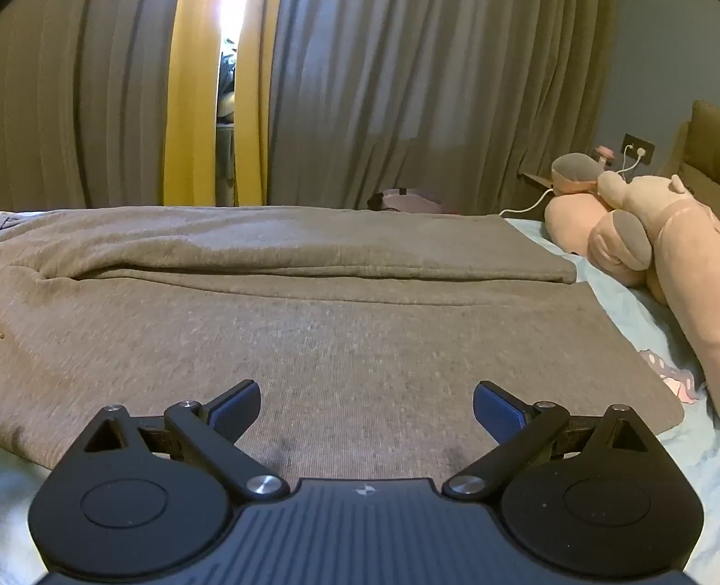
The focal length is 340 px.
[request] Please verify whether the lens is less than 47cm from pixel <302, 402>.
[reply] Yes
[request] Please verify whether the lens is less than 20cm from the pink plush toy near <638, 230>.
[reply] No
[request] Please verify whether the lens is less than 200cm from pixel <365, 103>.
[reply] Yes
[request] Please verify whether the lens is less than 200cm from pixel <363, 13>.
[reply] Yes
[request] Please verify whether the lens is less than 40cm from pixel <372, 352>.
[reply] Yes
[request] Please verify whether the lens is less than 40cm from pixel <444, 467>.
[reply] Yes
